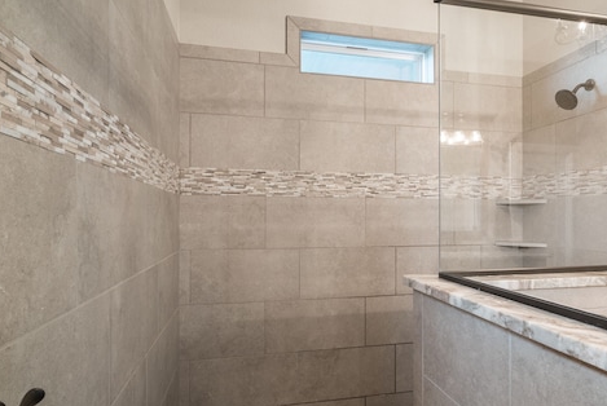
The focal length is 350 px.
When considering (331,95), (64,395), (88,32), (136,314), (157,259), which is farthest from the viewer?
(331,95)

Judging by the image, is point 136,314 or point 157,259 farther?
point 157,259

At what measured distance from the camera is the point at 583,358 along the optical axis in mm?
574

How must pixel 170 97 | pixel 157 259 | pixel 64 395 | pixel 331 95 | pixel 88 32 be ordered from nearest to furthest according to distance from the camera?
1. pixel 64 395
2. pixel 88 32
3. pixel 157 259
4. pixel 170 97
5. pixel 331 95

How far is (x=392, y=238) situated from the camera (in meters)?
1.97

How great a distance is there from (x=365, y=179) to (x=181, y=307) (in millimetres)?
1168

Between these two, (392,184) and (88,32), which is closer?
(88,32)

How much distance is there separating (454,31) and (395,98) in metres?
0.45

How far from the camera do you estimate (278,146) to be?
1.92 meters

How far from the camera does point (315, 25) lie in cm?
196

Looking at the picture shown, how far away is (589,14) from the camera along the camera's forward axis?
4.65 ft

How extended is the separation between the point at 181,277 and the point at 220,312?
0.26 m

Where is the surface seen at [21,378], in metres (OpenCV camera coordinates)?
(-0.40, 0.25, 0.55)

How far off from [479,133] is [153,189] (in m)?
1.55

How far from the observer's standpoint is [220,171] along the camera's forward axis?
187 centimetres

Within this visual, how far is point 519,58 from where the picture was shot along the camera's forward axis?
1848 mm

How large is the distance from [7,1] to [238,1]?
1.58m

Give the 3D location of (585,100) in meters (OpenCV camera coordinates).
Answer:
(1.32, -0.48, 1.55)

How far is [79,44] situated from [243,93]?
1.17 meters

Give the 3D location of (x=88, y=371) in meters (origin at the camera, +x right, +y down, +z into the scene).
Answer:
(-0.44, 0.35, 0.77)

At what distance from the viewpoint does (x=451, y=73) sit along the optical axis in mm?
1890

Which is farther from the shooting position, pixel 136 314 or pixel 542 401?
pixel 136 314

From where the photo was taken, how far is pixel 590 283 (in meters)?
1.03
